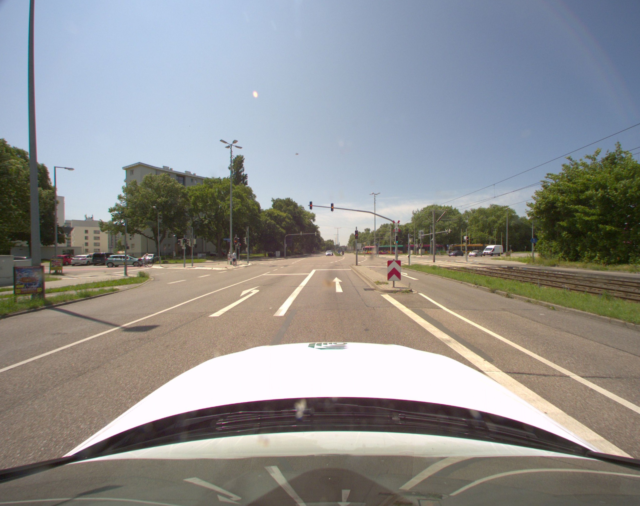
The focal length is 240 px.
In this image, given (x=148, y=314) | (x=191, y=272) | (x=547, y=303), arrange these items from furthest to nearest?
1. (x=191, y=272)
2. (x=547, y=303)
3. (x=148, y=314)

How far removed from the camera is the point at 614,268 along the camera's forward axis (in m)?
19.2

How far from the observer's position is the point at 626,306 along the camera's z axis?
5.90 metres

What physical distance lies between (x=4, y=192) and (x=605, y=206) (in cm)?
4711

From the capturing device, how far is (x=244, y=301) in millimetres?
7473

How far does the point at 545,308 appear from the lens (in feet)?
21.4

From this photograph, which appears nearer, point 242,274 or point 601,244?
point 242,274

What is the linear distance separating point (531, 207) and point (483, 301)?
29.0m

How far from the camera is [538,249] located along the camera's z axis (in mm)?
27867

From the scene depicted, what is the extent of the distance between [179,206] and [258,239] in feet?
56.8

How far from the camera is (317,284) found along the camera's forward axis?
1091 cm

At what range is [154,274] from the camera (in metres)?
19.3

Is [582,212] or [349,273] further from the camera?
[582,212]

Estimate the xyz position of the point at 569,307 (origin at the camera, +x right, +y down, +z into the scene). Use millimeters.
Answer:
(6433, 1461, 6290)

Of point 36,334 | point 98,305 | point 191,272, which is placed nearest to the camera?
point 36,334

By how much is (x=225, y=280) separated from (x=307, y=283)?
517 cm

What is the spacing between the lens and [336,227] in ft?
253

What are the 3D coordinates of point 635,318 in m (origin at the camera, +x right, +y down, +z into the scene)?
(6.54, 1.39, 5.03)

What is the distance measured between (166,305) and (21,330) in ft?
8.77

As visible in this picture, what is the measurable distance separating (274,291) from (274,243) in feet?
170

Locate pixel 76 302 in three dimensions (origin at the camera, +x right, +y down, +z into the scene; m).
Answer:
(-8.40, 1.70, 8.13)

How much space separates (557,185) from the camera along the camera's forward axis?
78.4 feet

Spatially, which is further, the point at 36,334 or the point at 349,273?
the point at 349,273
